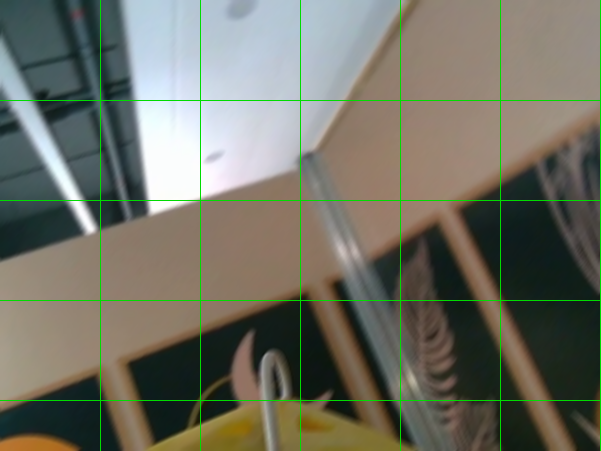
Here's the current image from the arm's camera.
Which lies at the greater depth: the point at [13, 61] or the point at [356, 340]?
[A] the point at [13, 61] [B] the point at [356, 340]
A

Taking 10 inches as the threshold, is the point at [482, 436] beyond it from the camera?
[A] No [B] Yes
B

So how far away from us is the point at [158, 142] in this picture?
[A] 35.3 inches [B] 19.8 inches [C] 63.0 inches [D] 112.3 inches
D

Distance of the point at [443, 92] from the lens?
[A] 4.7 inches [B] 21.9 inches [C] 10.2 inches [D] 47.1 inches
B

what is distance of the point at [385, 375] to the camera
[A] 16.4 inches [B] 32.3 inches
B

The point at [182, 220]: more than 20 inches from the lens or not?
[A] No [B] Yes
B

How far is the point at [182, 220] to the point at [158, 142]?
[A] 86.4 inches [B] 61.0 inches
A

